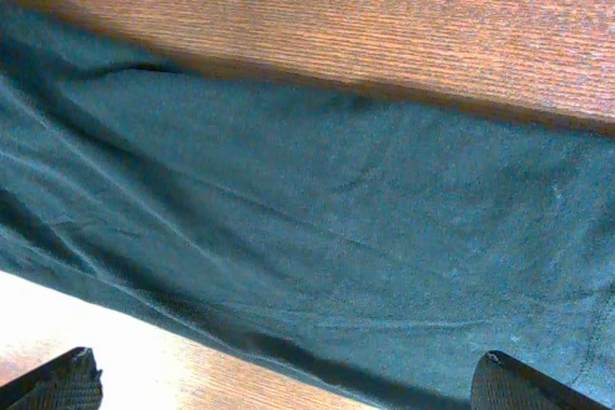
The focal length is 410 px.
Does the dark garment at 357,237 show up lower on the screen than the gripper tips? No.
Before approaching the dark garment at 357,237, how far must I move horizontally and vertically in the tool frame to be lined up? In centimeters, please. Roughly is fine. 4cm to the right / 4cm down.
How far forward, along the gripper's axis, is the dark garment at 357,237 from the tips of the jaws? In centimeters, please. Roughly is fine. Around 14cm.
